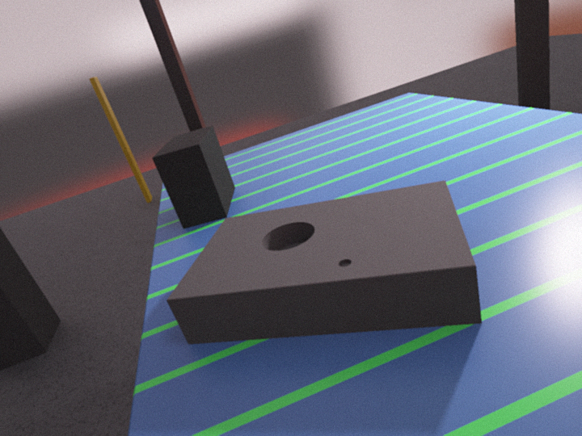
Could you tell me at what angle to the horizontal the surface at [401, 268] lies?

0°

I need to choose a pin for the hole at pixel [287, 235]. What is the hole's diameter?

0.04 m

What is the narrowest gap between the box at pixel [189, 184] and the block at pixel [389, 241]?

0.11 m

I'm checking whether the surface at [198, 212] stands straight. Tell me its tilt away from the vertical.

0°

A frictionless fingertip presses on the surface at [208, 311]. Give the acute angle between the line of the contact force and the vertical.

90°

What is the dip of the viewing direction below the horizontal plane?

24°

